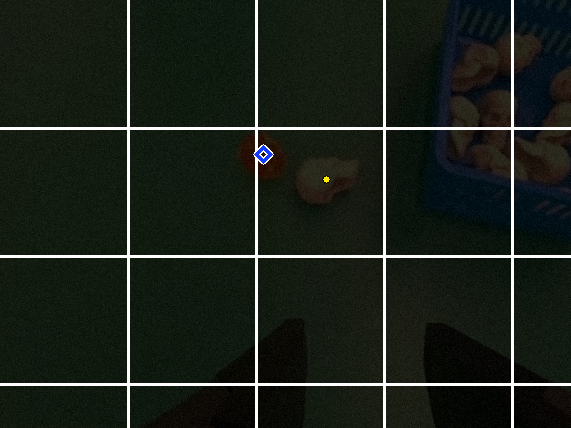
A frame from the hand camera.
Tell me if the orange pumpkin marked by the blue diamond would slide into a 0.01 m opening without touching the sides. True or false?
false

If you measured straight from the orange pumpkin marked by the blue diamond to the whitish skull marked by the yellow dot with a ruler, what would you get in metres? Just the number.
0.03

